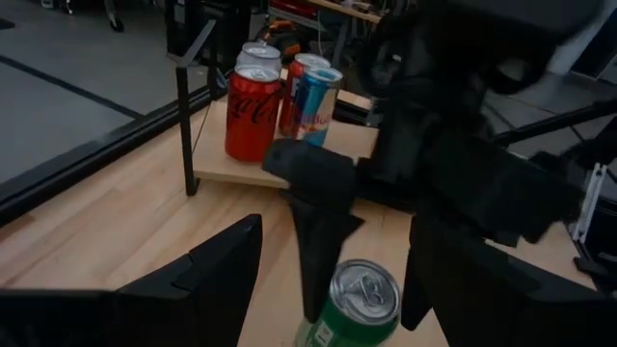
Is the red cola can at 254,97 skinnier than 1 inch? Answer: No.
In the camera's frame, what displacement brings the silver can at 260,54 to where the blue energy-drink can at 320,81 is? Give left/right, up/down and forward/back. (Unit: inches) Answer: 3.2 inches to the right / 2.1 inches down / 2.0 inches back.
